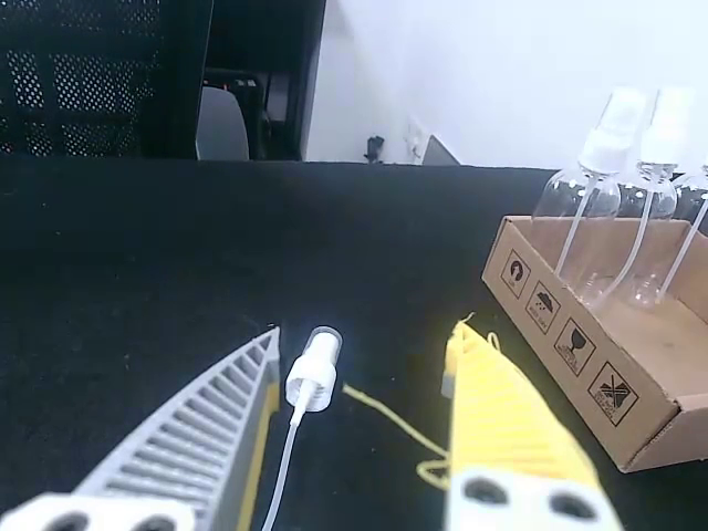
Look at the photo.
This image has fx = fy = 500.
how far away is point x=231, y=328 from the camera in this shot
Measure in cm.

Roughly 29.2 cm

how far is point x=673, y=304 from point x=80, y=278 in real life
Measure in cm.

Roughly 41.2 cm

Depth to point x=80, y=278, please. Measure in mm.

Roughly 307 mm

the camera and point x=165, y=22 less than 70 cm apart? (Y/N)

Y

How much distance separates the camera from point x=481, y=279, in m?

Roughly 0.366 m

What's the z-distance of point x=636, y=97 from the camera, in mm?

Roughly 262 mm

